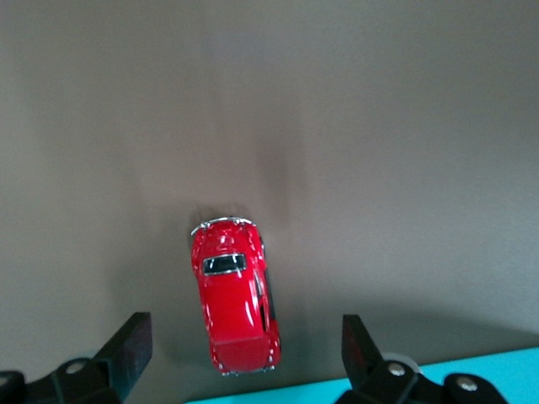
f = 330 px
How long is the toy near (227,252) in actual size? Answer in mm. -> 93 millimetres
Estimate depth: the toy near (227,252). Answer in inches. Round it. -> 7 inches
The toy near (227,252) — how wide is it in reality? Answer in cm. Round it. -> 4 centimetres
